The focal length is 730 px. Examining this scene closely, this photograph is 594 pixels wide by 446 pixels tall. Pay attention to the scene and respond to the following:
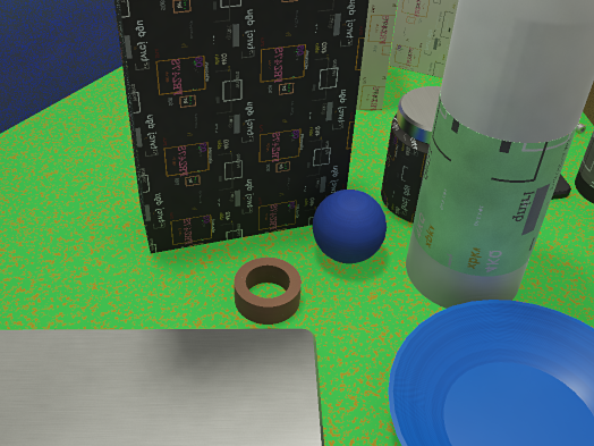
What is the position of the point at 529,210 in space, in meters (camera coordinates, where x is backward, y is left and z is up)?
(-0.475, -0.151, 0.008)

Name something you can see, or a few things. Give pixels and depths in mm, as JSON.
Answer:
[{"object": "ball", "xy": [349, 226], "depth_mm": 532}, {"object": "bottle", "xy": [515, 87], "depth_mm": 411}]

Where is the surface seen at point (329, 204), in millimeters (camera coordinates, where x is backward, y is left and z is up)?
(-543, -24, 14)

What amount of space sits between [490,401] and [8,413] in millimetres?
303

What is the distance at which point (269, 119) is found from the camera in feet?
1.690

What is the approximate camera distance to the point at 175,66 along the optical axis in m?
0.465

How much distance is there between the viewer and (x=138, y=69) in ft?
1.504

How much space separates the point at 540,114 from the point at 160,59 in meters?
0.234

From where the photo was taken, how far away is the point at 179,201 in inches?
21.29

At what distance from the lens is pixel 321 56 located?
493 mm

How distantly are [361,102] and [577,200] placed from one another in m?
0.223

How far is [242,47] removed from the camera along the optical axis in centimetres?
47.0

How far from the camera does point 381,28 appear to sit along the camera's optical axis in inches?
26.28

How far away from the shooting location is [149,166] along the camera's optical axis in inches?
20.12

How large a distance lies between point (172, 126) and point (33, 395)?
194 millimetres
